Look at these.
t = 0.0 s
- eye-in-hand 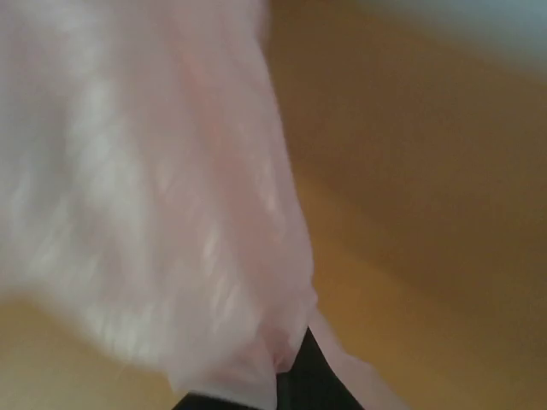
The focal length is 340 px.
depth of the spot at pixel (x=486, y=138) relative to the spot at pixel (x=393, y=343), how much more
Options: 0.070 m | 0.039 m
0.070 m
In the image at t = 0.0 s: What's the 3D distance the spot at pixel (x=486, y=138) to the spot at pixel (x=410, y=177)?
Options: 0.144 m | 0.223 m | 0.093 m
0.093 m
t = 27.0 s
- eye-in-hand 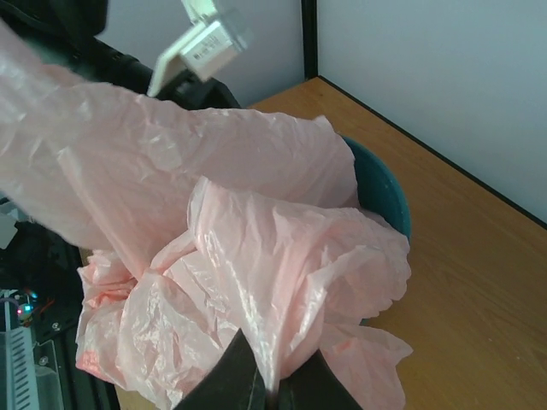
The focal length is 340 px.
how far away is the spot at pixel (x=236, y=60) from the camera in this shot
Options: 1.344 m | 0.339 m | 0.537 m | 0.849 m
0.849 m
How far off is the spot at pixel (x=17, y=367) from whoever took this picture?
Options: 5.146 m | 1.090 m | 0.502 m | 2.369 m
0.502 m
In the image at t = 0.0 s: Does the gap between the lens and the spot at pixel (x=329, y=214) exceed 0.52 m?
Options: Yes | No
No
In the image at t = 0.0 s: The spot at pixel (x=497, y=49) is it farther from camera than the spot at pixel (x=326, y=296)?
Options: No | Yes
Yes
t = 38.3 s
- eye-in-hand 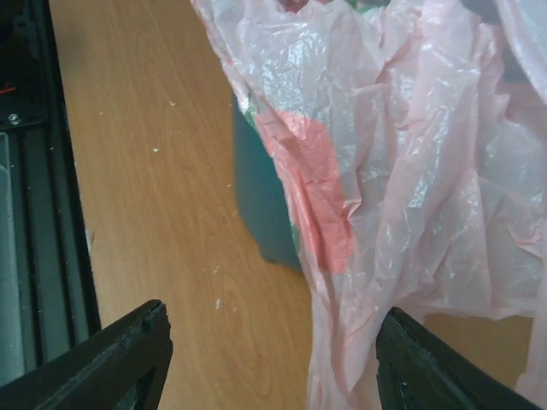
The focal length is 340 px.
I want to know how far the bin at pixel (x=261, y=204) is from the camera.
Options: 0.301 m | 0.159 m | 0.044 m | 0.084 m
0.301 m
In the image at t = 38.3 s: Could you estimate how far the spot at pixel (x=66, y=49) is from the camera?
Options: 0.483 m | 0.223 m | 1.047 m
0.483 m
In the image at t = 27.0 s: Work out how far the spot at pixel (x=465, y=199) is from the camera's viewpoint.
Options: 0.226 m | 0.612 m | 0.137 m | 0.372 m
0.612 m
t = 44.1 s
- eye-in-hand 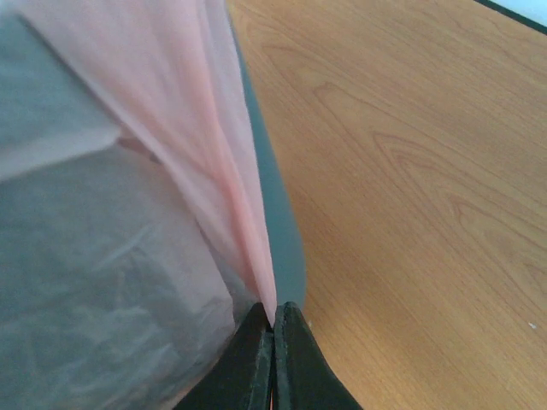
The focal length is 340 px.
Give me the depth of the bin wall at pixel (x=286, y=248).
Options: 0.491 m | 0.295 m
0.295 m
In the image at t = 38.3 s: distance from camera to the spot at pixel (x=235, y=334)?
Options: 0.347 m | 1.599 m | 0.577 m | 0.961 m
0.347 m
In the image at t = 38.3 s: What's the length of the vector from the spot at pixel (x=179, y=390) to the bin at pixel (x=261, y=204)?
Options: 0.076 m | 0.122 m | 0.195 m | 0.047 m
0.195 m
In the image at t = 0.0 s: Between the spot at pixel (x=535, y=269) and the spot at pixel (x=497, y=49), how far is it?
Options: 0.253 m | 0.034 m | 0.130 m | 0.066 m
0.253 m
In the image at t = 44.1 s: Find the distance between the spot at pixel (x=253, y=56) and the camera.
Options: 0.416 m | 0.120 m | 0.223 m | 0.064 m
0.416 m
